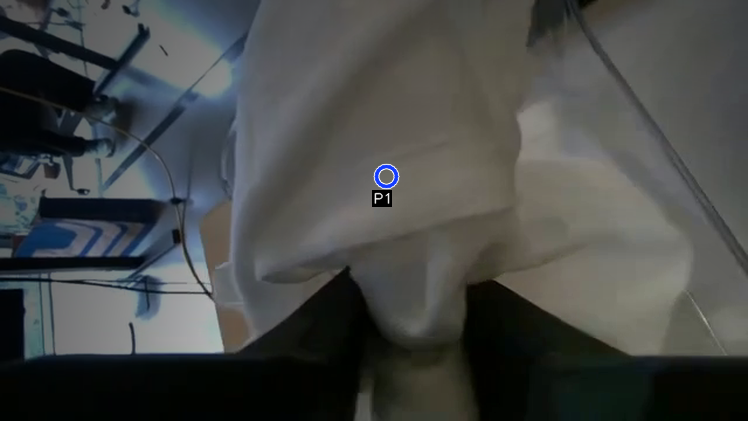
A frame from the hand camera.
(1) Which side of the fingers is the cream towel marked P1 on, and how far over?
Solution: left 0.008 m
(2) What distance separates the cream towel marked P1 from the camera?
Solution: roughly 0.081 m
